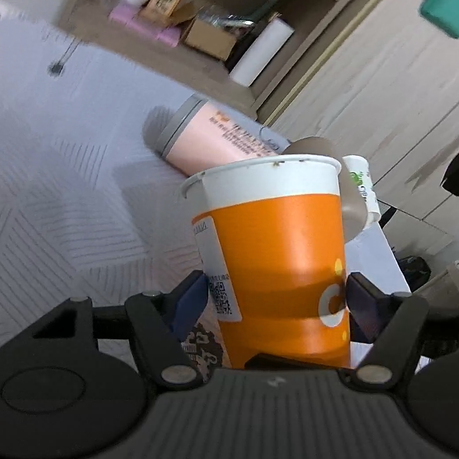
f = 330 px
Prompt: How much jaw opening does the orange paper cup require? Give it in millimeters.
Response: approx. 60 millimetres

